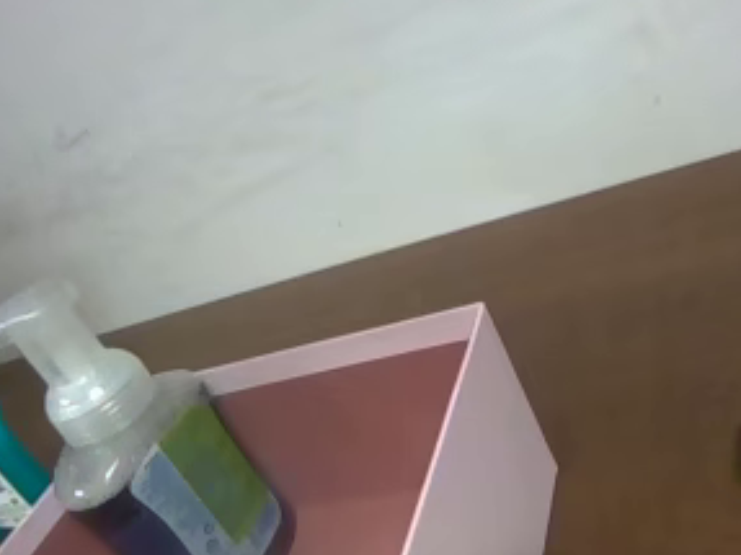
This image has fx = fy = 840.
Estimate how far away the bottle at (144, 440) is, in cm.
34.3
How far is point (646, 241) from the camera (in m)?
0.530
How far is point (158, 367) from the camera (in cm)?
68.0
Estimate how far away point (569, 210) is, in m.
0.612
